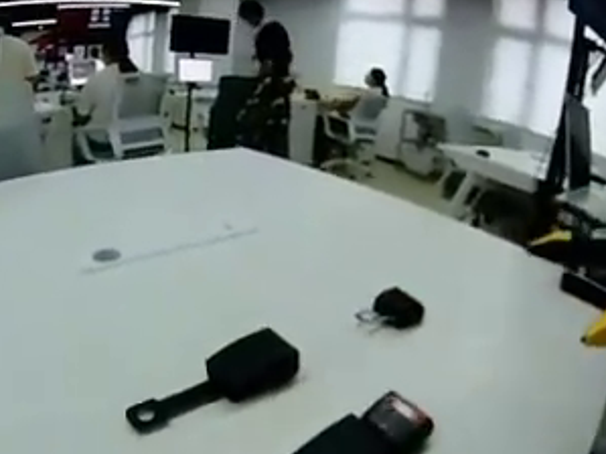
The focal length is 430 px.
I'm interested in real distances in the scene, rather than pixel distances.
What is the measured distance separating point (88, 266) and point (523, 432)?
562mm

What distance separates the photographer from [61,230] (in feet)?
2.11

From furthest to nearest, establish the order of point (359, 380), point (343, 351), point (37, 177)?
point (37, 177) → point (343, 351) → point (359, 380)

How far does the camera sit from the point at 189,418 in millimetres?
315

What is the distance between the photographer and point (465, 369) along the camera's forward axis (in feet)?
1.38

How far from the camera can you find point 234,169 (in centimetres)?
112.6

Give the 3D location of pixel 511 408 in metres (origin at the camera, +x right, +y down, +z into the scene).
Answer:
(0.212, 0.172, 0.364)

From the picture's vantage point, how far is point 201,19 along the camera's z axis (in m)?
3.63

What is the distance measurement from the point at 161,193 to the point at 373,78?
4.22 m

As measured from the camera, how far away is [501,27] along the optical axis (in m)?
3.82

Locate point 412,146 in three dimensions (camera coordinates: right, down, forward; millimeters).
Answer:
(1264, -934, 4801)

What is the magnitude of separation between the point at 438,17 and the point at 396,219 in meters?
4.35

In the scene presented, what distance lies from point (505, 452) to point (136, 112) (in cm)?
296.8

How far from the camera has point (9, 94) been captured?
100.1 centimetres

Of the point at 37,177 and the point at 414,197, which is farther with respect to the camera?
the point at 414,197

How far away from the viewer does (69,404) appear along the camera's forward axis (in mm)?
301

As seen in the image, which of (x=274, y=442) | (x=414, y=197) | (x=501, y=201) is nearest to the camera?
(x=274, y=442)

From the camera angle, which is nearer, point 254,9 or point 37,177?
point 37,177

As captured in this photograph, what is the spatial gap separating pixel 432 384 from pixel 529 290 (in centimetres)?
34.0

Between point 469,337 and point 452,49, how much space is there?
4.52 m

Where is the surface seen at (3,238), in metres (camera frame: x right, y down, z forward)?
(-0.494, 0.005, 0.588)

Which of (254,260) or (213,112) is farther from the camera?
(213,112)

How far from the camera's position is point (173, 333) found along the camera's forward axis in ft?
1.38
